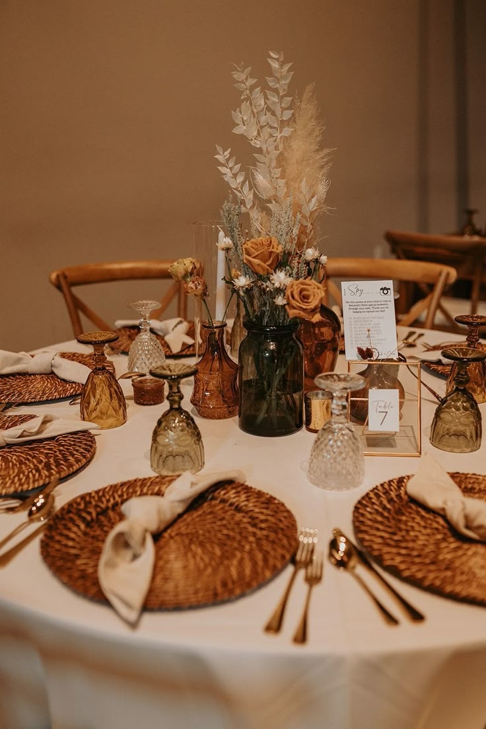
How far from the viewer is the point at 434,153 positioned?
185 inches

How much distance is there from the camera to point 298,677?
25.3 inches

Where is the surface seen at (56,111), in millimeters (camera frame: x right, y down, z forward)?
(-819, -1112, 2705)

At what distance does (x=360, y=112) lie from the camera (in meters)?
4.07

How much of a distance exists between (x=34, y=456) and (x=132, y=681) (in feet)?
1.51

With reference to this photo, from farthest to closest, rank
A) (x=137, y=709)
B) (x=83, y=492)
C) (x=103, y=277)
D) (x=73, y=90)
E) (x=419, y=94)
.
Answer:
(x=419, y=94), (x=73, y=90), (x=103, y=277), (x=83, y=492), (x=137, y=709)

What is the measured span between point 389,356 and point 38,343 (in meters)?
2.13

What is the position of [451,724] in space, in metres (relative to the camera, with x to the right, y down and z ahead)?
(0.24, 0.41, 0.71)

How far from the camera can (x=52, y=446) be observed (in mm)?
1077

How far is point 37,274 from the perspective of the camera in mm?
2807

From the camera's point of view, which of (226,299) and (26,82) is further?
(26,82)

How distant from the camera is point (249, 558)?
754 mm

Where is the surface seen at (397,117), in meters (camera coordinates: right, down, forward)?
(1.09, -1.75, 4.36)

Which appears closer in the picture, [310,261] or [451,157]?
[310,261]

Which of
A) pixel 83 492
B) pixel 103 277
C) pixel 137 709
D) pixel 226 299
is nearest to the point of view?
pixel 137 709

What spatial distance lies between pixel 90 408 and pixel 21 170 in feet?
6.07

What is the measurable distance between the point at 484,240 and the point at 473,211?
1.23 m

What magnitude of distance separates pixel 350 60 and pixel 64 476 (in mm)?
3769

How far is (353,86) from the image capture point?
3.99 m

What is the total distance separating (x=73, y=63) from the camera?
2715mm

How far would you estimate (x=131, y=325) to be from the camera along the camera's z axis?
1.81 metres

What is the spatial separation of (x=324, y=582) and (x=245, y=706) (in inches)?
6.4

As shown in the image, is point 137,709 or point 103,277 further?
point 103,277
